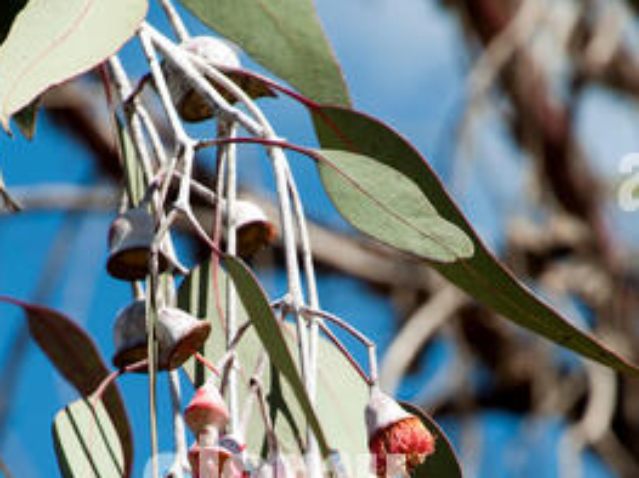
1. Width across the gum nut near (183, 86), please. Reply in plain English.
The gum nut near (183, 86): about 0.9 inches.
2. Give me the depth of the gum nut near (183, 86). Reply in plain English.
I'd say 28.6 inches.
